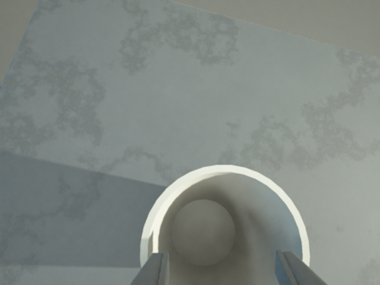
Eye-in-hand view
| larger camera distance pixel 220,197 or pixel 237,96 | Pixel 237,96. |
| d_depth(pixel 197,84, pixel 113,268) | 3.2 cm. |
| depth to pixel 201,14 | 23.6 cm. |
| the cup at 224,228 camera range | 19.7 cm. |
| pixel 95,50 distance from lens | 22.3 cm. |
